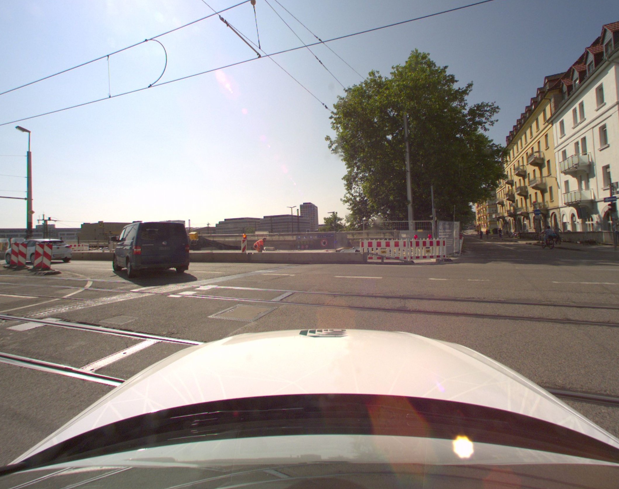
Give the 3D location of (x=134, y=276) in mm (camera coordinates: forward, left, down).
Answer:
(9877, 5866, 1020)

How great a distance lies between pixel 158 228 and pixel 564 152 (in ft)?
135

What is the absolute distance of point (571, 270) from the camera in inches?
362

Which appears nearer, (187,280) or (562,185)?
(187,280)

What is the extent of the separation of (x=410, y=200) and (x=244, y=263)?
45.0 ft

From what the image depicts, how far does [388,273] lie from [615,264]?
886cm

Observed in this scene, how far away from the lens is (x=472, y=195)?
63.9 feet

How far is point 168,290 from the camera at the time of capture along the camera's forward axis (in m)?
7.51

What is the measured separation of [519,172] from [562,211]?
57.9 ft

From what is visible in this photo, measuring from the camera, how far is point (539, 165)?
128ft

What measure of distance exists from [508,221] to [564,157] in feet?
122

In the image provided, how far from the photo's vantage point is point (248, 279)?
351 inches

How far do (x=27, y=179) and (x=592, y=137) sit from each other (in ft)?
174

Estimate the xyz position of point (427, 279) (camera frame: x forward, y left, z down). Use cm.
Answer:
(806, -335, 98)

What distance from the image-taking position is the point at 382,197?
23.4 meters

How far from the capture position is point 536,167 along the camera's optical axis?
4059 cm

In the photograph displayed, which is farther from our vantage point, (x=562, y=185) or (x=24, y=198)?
(x=562, y=185)

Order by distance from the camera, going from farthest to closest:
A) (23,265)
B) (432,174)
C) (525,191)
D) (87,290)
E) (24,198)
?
(525,191) > (24,198) > (432,174) > (23,265) > (87,290)

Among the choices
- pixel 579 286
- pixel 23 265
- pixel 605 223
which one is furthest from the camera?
pixel 605 223

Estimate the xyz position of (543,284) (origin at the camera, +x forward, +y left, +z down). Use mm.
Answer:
(6943, -5805, 962)

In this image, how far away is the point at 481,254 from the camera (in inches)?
654

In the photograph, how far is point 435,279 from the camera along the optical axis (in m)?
8.12
